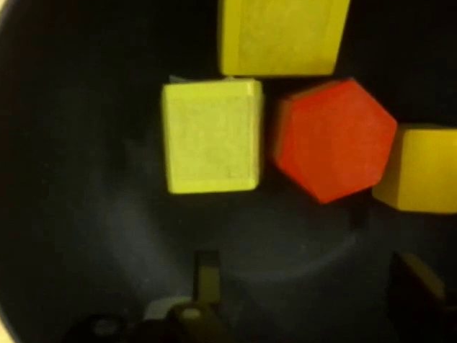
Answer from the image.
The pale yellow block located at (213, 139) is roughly 3.1 cm across.
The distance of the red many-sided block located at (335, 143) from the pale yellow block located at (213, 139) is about 3.9 cm.
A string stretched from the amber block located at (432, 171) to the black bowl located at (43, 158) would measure 12.4 cm.
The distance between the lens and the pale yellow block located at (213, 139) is 16.7 cm.
